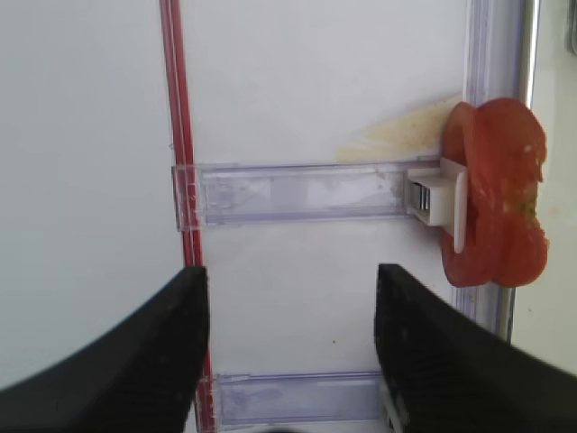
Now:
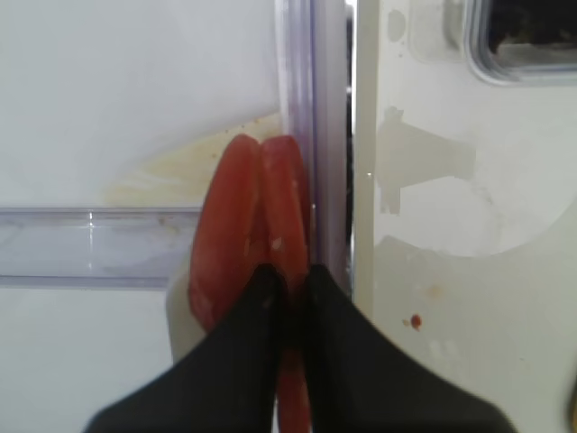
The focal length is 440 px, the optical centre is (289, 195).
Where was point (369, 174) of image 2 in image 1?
hidden
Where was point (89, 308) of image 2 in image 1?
[313, 237]
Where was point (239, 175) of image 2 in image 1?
[486, 117]
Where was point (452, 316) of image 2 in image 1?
[565, 226]
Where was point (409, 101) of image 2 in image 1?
[545, 85]
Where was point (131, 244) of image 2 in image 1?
[351, 188]
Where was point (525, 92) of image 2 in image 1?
out of view
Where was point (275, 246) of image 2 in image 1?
[527, 148]
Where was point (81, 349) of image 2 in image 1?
[302, 270]
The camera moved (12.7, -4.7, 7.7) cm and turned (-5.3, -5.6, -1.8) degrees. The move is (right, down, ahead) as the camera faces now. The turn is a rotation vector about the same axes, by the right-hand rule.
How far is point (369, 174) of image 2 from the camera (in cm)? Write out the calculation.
Match in image 1: hidden, so can't triangulate
Depth by eye ~ 15.8 cm
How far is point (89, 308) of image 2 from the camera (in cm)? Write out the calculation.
Match in image 1: (313, 237)
Lens distortion: small
Without the rotation = (313, 237) rotated by (5.3, 5.6, 1.8) degrees = (356, 198)
Disparity in x = 356 - 89 = 267 px
Pixels from centre = 356 - 289 = 67 px
Depth = (focal length * move right - pixels from centre * move ahead) / disparity = (440 * 12.7 - 67 * 7.7) / 267 = (5588 - 515.9) / 267 = 5072.1 / 267 = 19.0 cm
